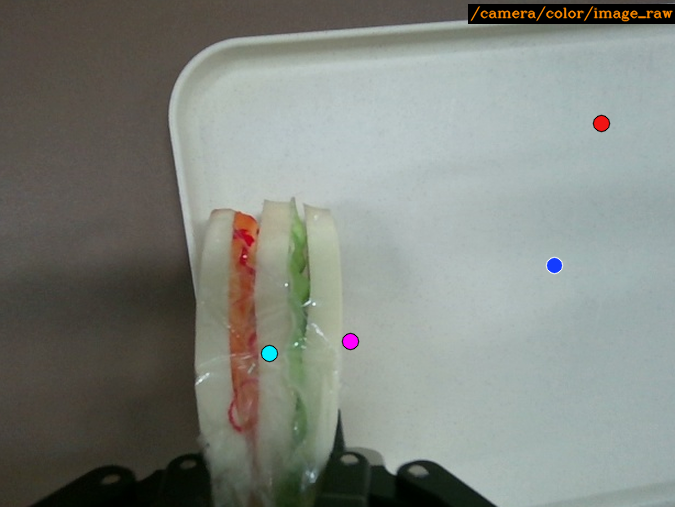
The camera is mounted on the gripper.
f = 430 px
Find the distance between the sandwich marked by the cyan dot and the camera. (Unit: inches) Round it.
Roughly 5 inches from the viewpoint.

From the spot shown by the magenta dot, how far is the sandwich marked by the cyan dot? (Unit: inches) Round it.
Somewhere around 4 inches.

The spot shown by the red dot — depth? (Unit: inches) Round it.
That's 9 inches.

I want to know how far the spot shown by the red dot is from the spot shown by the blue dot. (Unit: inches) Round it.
Approximately 3 inches.

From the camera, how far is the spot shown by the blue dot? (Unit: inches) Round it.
9 inches or so.

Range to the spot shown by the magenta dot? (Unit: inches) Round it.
The depth is 8 inches.

